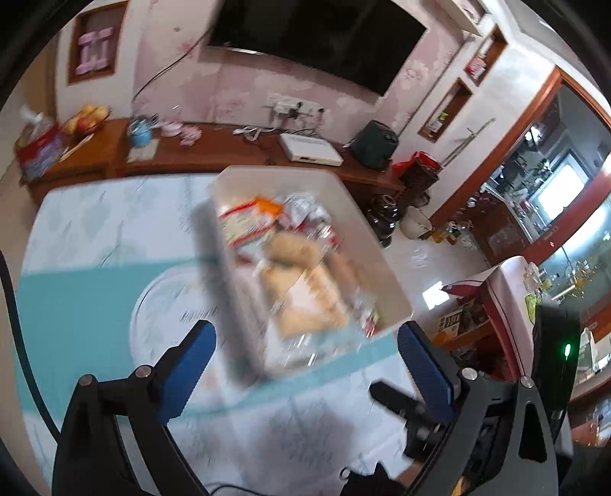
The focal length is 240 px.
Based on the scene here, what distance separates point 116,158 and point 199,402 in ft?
3.081

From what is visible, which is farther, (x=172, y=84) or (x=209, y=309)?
(x=172, y=84)

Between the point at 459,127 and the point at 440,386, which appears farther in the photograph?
the point at 459,127

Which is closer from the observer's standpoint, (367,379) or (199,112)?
(367,379)

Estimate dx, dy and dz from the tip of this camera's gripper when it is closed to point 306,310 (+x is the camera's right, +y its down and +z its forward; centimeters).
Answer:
(0.3, 2.3, 13.1)

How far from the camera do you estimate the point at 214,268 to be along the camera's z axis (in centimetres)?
33.9

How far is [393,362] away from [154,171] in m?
1.072

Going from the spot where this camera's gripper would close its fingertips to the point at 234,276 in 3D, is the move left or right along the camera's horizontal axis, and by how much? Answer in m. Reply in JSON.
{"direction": "left", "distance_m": 0.075}

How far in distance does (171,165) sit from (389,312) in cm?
97.2

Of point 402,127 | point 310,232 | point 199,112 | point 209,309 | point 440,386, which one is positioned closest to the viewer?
point 440,386

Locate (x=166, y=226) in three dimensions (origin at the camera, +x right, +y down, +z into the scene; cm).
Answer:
(-22.8, -5.5, 34.2)

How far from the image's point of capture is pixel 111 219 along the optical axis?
0.301 meters

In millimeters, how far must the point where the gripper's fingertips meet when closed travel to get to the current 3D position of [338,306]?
157

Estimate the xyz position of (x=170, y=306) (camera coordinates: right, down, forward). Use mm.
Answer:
(-183, 65, 280)

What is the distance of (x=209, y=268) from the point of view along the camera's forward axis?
33.5 cm

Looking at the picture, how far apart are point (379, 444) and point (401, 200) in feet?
5.613

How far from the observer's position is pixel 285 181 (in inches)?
16.52

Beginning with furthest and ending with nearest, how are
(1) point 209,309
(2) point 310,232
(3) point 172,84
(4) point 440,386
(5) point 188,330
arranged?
1. (3) point 172,84
2. (2) point 310,232
3. (1) point 209,309
4. (5) point 188,330
5. (4) point 440,386

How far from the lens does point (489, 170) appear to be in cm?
127.8

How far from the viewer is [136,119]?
0.703 m

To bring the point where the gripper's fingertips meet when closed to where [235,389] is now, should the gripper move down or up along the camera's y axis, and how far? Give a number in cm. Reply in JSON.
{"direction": "down", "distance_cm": 13.1}

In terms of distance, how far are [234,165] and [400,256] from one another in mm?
1304

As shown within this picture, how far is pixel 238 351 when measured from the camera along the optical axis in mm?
286

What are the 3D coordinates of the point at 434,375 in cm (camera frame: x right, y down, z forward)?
(5.0, 4.5, 7.3)

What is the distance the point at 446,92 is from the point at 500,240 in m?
2.024

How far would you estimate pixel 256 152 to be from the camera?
1057 millimetres

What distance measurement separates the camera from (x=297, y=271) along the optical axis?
31.0cm
